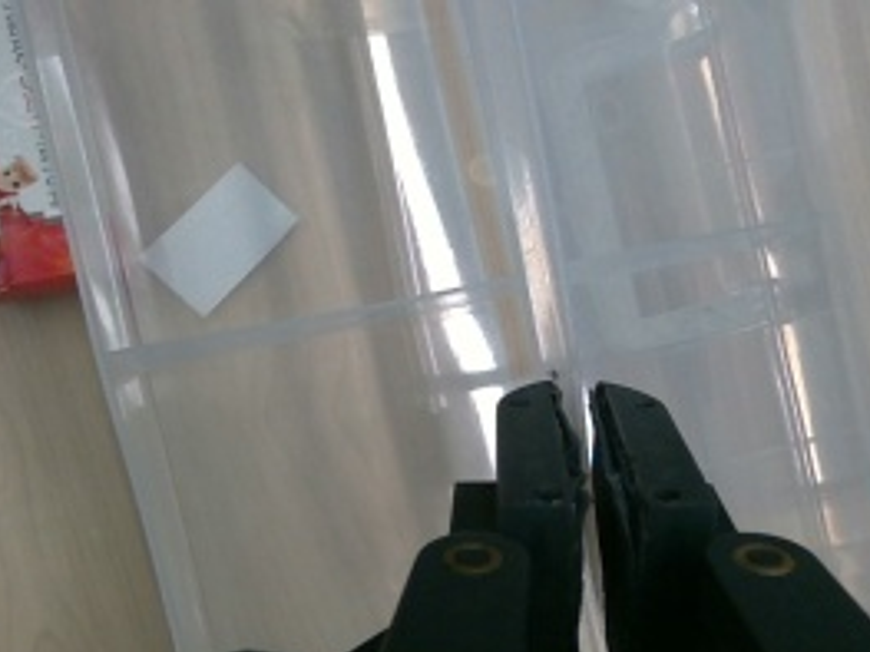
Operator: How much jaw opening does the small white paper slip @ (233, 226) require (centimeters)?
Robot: 3.2
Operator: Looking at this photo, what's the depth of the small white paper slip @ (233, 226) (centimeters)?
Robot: 28.0
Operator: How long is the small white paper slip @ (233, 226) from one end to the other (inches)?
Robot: 2.0
